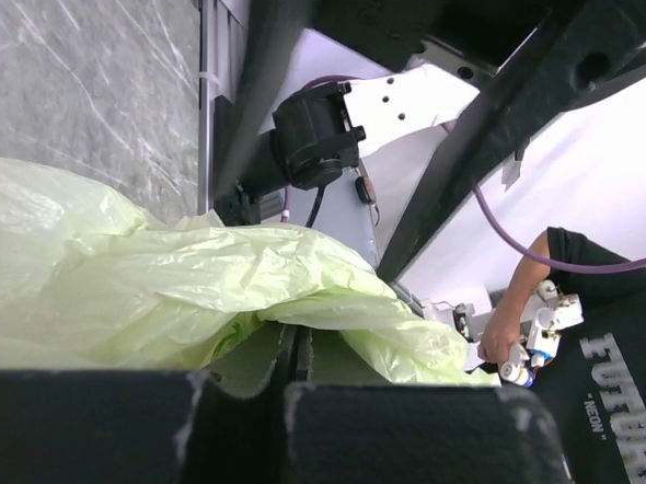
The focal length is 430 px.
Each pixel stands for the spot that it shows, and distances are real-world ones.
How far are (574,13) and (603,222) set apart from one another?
63.51 inches

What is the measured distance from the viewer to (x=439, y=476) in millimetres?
29

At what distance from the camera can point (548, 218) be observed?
1.413m

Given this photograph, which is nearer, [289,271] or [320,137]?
[289,271]

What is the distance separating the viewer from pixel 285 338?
0.098m

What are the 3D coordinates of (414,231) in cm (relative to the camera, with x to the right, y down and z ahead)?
(2.7, -0.3, 12.8)

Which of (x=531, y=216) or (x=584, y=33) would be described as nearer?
(x=584, y=33)

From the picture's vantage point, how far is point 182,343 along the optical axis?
9.5 cm

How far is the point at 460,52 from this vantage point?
5.83 inches

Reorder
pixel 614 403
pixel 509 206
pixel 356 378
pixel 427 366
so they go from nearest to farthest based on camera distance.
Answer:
pixel 356 378, pixel 427 366, pixel 614 403, pixel 509 206

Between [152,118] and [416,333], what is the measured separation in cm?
36.4

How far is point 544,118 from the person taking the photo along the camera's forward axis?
4.16 inches

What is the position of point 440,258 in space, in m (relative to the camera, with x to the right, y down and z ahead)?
(0.445, 0.065, 1.623)

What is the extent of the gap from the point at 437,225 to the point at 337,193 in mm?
703

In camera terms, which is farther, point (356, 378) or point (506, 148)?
point (506, 148)

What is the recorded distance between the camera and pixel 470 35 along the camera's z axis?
144 millimetres

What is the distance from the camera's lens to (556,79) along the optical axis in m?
0.101

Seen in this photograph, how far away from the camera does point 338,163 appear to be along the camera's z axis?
0.417 meters

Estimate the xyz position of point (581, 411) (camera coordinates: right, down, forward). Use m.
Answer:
(0.528, 0.345, 0.860)

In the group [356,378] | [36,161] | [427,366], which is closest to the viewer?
[356,378]

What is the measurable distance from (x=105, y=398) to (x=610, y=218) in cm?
169.8

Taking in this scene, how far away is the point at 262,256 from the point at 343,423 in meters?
0.075

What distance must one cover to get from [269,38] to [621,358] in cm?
99.7
